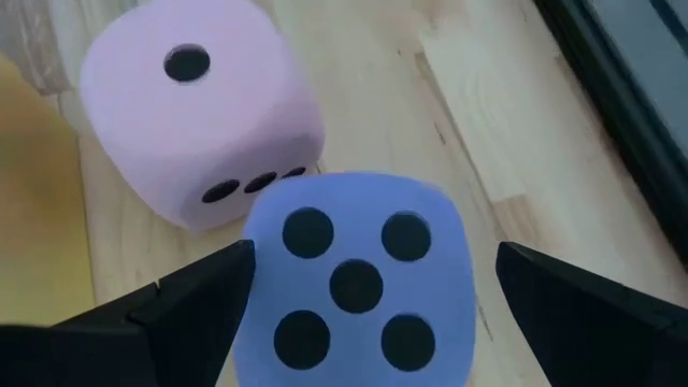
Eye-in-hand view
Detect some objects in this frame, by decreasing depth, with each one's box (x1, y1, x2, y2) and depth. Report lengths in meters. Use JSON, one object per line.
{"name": "black plastic tray", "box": [534, 0, 688, 268], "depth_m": 0.224}
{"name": "yellow object", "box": [0, 56, 95, 325], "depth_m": 0.145}
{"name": "pink die", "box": [81, 0, 324, 231], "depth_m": 0.126}
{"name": "blue die", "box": [233, 173, 475, 387], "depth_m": 0.110}

